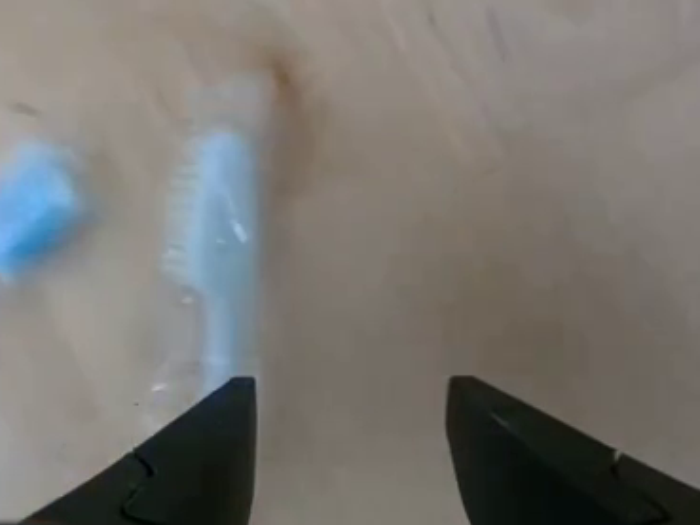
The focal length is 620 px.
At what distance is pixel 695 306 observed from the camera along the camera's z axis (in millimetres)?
106

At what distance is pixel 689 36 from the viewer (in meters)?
0.102

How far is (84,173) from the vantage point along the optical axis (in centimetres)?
13.4

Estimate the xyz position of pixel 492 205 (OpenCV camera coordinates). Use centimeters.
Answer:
(2.5, -1.0, 11.3)

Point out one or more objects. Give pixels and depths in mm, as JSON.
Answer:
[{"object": "white wrapped toothbrush", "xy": [209, 235], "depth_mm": 128}]

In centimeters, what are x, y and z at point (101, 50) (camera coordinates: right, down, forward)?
(-5.4, -4.6, 12.9)

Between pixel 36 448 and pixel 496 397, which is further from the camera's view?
pixel 36 448

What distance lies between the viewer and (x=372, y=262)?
12.0cm

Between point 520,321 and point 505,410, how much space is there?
0.027 metres

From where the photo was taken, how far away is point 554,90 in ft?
0.353

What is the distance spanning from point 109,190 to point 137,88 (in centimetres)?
2.3

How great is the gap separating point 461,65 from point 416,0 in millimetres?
14

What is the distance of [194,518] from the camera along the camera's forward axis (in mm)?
62

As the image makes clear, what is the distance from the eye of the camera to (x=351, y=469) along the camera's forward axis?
12.6 centimetres

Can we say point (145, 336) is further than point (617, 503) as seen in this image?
Yes

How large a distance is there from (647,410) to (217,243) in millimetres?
87

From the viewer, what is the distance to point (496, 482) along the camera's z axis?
87mm

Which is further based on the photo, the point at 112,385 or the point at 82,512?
the point at 112,385
